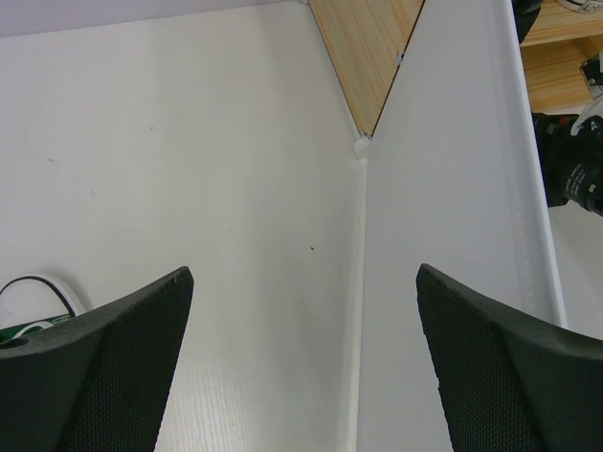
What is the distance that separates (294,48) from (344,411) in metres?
0.504

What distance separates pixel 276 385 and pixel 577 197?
357mm

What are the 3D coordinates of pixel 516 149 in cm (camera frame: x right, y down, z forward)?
(9.4, -3.3, 16.3)

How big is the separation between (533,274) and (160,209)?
417mm

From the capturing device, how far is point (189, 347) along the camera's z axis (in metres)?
0.406

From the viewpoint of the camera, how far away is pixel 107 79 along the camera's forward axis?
1.734 ft

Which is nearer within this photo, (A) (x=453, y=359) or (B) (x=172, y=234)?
(A) (x=453, y=359)

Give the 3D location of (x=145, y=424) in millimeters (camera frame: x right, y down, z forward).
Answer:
(-45, 57, 107)

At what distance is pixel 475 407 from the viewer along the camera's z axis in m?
0.096

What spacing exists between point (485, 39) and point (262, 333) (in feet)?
1.117

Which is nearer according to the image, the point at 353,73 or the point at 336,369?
the point at 336,369

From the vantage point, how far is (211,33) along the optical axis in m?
0.572

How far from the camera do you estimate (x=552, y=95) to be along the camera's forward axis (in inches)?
21.91

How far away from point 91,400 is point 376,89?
42.3 centimetres

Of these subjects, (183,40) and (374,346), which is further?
(183,40)

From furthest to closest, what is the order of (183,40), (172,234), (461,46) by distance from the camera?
(183,40) > (172,234) > (461,46)

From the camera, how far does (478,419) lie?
95 mm

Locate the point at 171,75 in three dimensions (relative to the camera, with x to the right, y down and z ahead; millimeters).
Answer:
(-186, -216, 539)

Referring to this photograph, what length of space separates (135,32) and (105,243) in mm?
335

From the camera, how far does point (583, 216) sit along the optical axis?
496 millimetres

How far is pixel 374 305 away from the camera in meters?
0.383

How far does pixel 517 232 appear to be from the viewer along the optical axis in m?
0.152

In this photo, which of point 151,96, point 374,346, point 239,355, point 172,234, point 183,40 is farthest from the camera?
point 183,40
